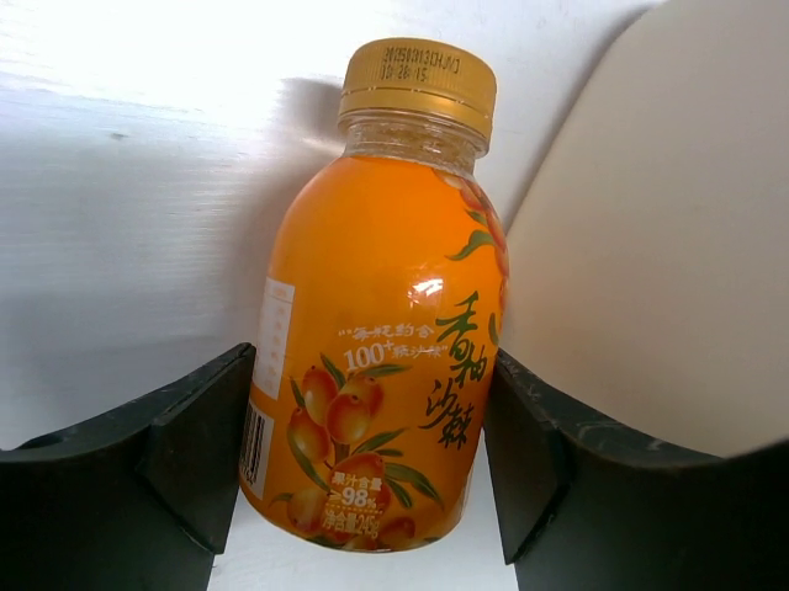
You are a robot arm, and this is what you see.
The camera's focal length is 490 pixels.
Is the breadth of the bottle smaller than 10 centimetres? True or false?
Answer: True
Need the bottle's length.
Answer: 11.2 centimetres
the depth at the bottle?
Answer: 9.9 centimetres
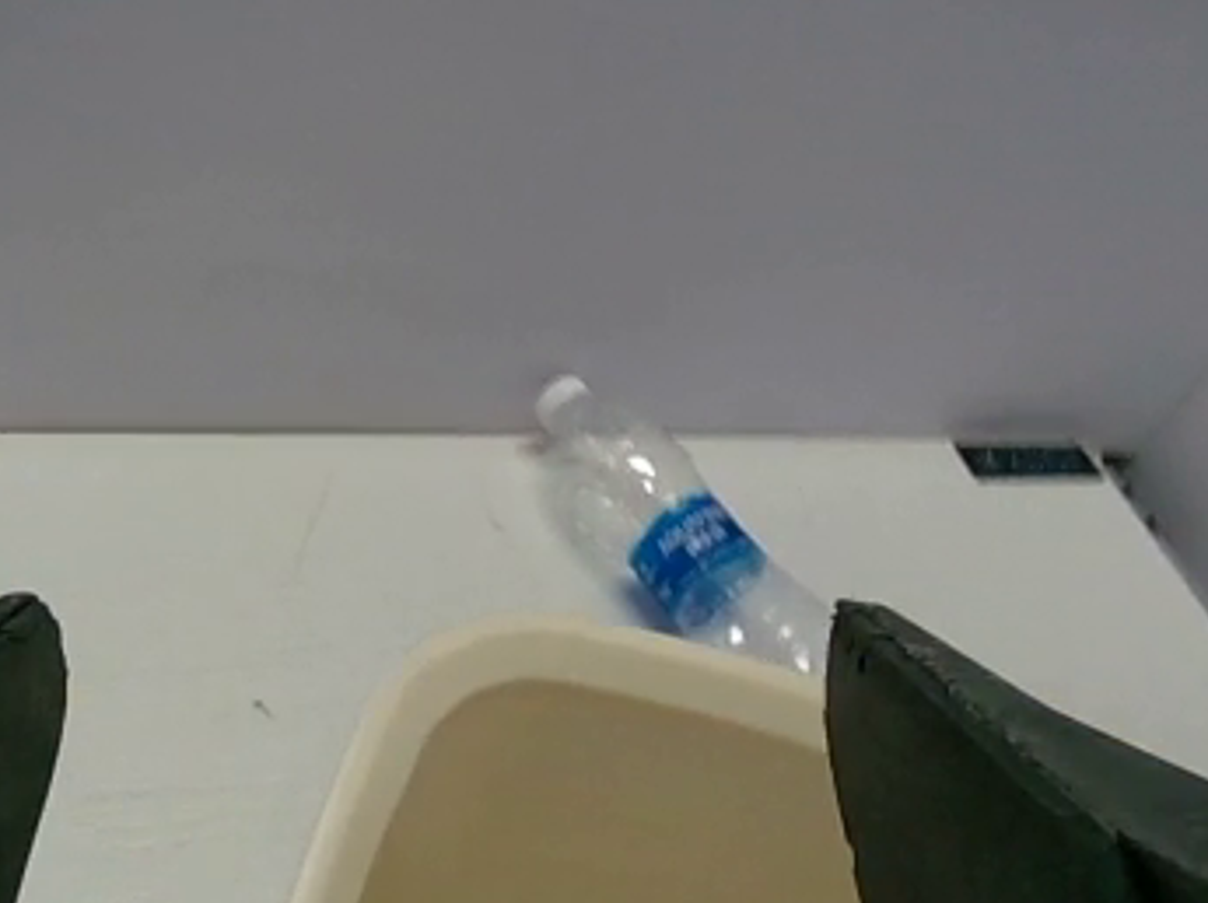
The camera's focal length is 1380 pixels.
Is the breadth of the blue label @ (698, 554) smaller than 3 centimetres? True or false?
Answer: False
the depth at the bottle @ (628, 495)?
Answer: 70.9 centimetres
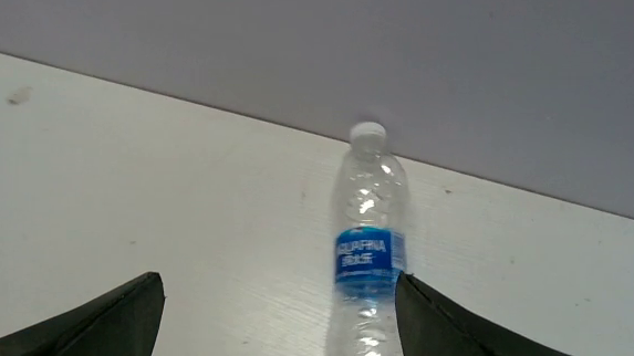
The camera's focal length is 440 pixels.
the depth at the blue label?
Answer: 32.4 centimetres
